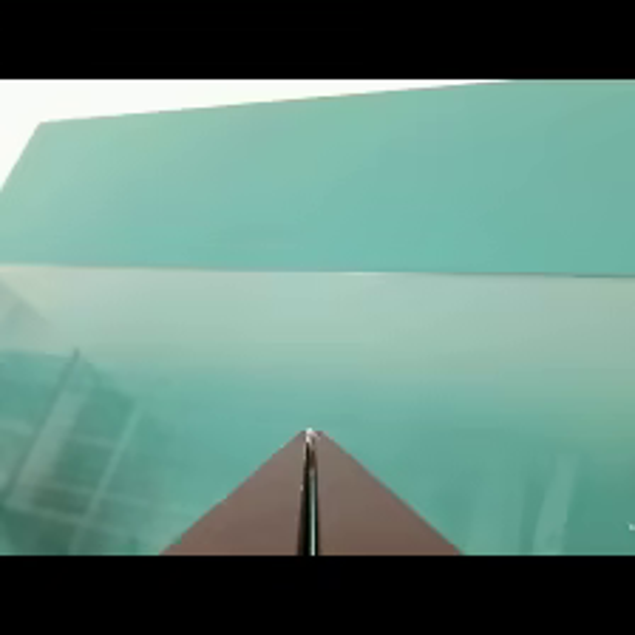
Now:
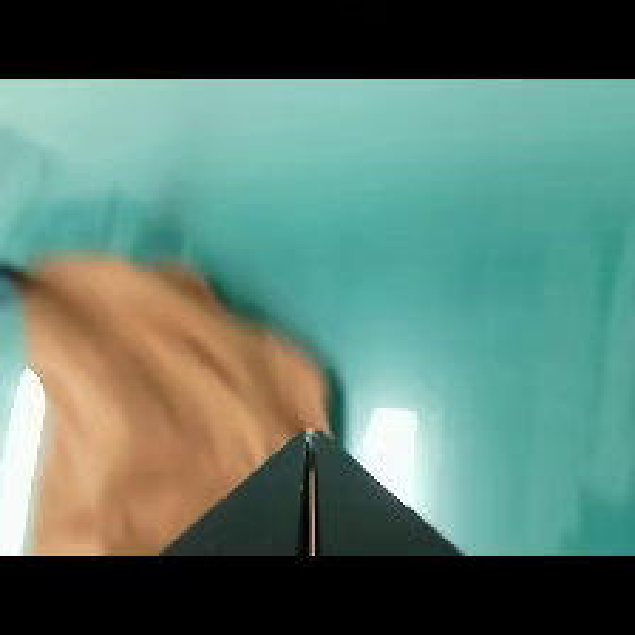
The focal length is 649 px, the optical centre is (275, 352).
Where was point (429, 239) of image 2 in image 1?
[421, 479]
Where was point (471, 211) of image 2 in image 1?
[457, 463]
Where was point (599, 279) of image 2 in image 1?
[552, 538]
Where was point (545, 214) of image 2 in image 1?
[514, 478]
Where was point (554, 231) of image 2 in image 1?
[519, 492]
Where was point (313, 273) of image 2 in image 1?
hidden
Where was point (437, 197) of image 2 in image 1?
[431, 446]
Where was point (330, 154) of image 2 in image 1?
[348, 394]
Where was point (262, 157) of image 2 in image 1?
[291, 384]
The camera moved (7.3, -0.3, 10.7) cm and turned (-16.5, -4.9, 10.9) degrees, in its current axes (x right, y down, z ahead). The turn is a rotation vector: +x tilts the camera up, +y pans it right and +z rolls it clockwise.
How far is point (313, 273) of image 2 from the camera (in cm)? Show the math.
In image 1: hidden, so can't triangulate
Depth by eye ≈ 51.5 cm
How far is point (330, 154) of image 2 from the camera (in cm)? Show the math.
In image 1: (348, 394)
Lens distortion: small
With the camera's turn undone = (348, 394) rotated by (16.5, 4.9, -10.9) degrees = (396, 184)
Disparity in x = 396 − 330 = 66 px
Pixels from centre = 396 − 275 = 121 px
Depth = (focal length × move right − pixels from centre × move ahead) / disparity = (649 × 7.3 − 121 × 10.7) / 66 = (4737.7 − 1294.7) / 66 = 3443 / 66 = 52.2 cm
